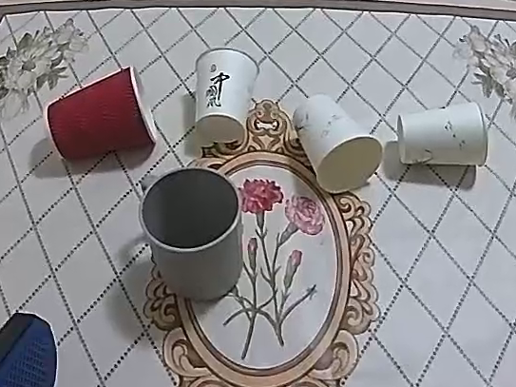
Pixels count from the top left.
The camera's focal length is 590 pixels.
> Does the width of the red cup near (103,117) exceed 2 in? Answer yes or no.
yes
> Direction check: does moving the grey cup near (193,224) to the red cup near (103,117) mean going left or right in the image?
left
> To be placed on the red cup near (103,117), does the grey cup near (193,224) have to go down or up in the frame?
up
